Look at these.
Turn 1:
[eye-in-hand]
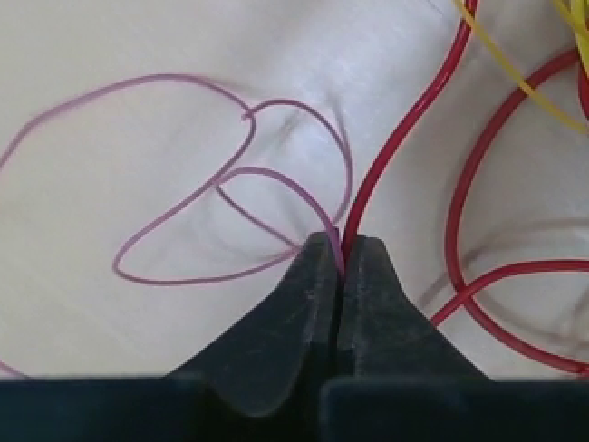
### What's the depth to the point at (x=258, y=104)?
188 mm.

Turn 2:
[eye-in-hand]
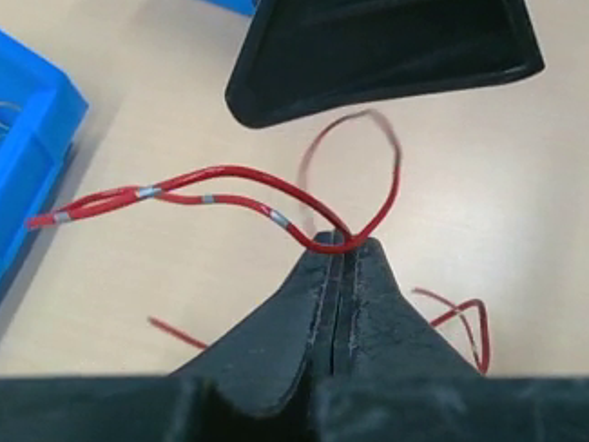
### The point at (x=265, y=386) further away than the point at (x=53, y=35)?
No.

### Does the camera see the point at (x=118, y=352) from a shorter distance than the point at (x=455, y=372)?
No.

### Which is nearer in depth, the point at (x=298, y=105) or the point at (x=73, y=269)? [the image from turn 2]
The point at (x=298, y=105).

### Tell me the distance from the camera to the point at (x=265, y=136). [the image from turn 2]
438 mm.

